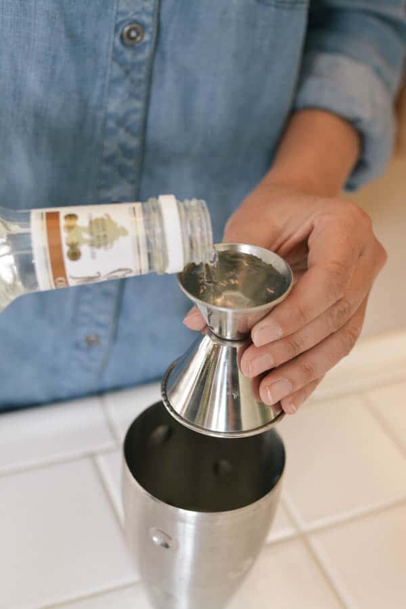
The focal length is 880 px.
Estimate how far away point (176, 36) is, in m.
0.425
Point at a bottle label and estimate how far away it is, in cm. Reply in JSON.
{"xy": [88, 243], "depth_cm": 30.5}
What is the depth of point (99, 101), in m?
0.424
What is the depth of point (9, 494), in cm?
43.7
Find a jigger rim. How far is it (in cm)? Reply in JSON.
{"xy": [254, 252], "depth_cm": 34.7}
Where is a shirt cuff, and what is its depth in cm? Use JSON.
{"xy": [351, 105], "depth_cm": 49.2}
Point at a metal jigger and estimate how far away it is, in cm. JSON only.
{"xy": [225, 344], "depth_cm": 34.4}
